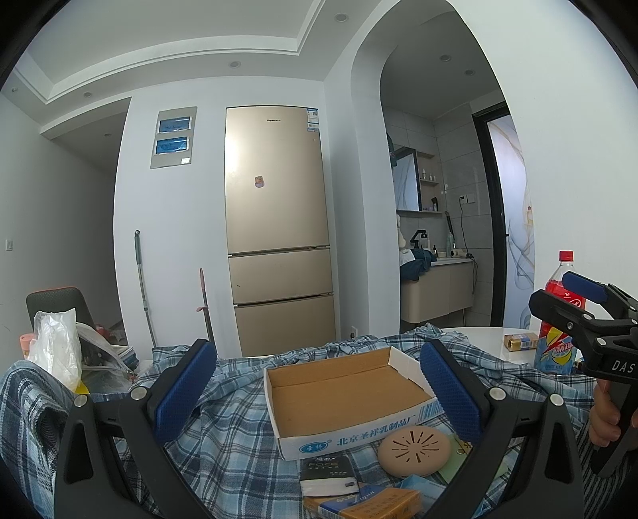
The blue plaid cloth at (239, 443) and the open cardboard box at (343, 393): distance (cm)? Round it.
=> About 18 centimeters.
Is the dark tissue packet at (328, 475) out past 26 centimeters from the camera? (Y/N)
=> N.
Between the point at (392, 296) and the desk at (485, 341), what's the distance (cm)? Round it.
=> About 106 centimeters.
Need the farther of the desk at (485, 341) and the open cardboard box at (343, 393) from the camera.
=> The desk.
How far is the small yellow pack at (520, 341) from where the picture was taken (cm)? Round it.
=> About 38 centimeters.
